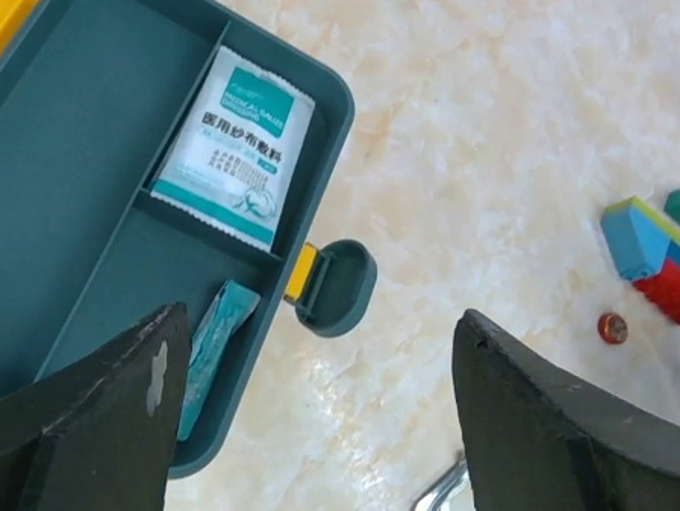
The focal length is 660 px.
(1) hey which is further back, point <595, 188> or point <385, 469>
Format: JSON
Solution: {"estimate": "point <595, 188>"}
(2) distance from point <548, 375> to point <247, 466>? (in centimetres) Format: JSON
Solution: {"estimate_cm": 33}
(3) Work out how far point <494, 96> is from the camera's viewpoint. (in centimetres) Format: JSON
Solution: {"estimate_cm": 56}
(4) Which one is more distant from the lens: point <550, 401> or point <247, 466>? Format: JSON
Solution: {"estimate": "point <247, 466>"}
